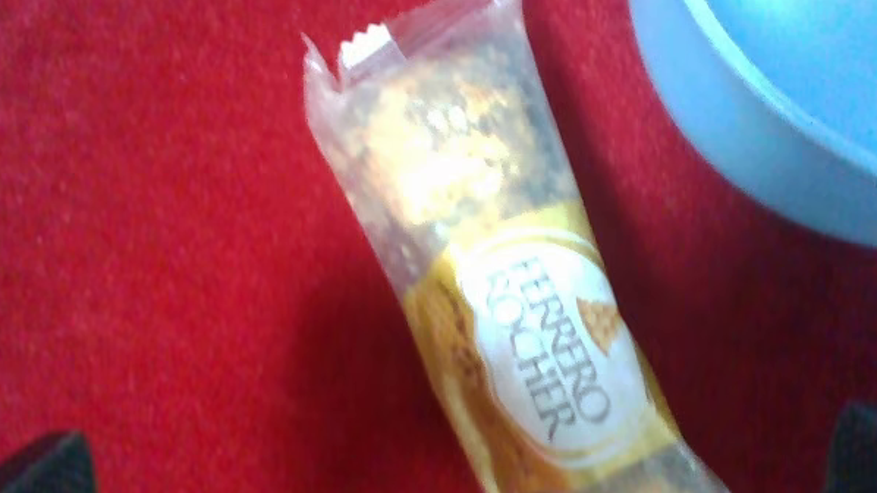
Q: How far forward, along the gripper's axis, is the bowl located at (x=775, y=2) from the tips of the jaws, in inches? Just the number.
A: 3.5
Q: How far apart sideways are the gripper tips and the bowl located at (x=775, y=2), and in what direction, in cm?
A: right by 6.3
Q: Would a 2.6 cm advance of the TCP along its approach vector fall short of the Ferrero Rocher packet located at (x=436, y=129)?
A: yep
